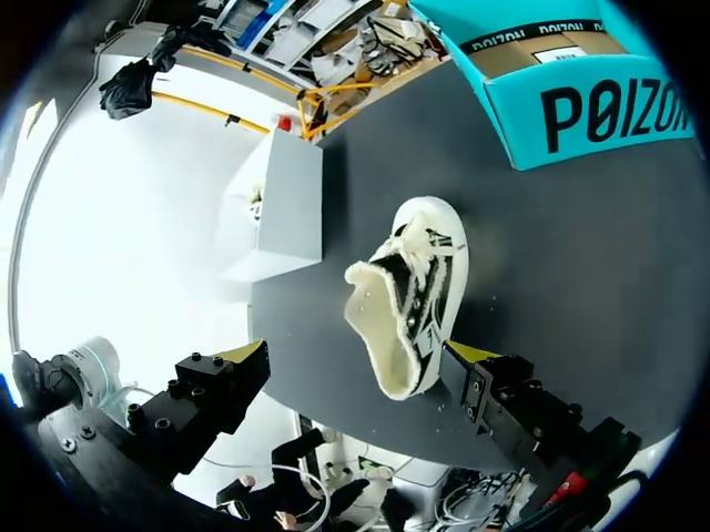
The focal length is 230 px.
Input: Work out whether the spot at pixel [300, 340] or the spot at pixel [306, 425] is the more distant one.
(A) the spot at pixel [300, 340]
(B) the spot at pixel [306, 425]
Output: B
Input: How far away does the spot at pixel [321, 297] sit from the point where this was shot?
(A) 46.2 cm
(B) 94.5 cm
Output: A
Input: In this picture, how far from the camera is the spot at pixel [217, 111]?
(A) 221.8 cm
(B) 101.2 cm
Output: B
